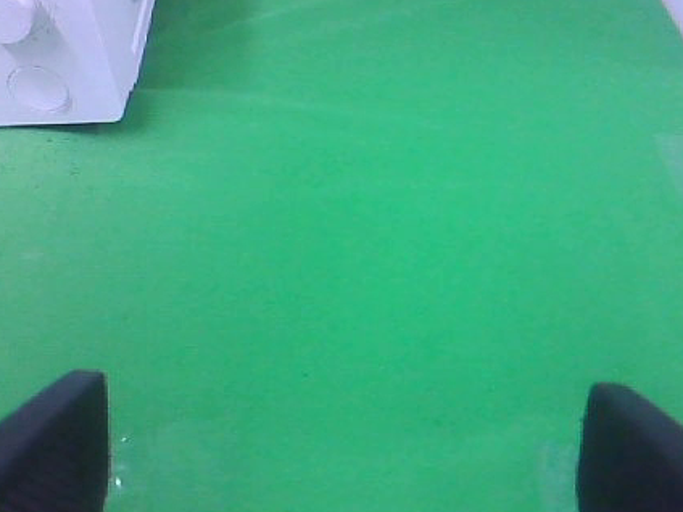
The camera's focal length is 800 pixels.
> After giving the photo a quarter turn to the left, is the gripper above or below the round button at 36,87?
Above
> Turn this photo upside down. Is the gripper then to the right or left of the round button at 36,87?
Left
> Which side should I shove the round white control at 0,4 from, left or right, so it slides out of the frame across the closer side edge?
Right
